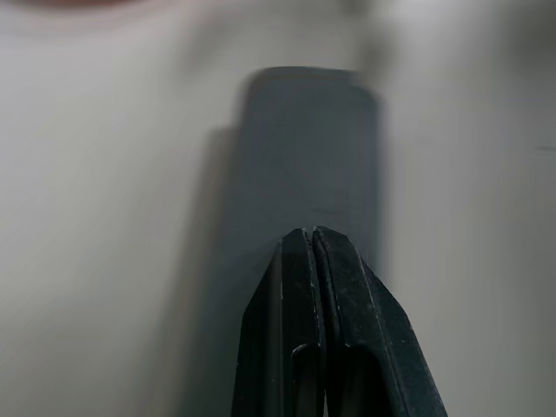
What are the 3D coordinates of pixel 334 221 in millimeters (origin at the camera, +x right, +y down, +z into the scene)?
(18, 4, 110)

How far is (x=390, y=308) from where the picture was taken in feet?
0.207

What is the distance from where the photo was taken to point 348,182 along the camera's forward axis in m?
0.117

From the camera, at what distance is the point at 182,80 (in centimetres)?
17.6

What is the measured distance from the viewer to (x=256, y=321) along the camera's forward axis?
0.062 meters

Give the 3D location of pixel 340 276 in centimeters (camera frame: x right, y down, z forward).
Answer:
(1.2, 1.3, 6.7)

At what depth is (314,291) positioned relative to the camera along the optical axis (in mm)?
66

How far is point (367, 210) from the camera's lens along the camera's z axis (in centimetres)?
11.3

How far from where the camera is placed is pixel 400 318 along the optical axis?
6.2 cm

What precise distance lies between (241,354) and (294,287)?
0.015 metres

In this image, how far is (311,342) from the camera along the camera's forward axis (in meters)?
0.057

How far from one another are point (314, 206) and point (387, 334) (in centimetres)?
5.8

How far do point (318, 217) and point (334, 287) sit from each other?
0.047m

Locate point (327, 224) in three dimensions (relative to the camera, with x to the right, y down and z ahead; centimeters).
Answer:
(1.6, 0.5, 11.0)

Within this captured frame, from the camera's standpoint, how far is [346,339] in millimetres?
58
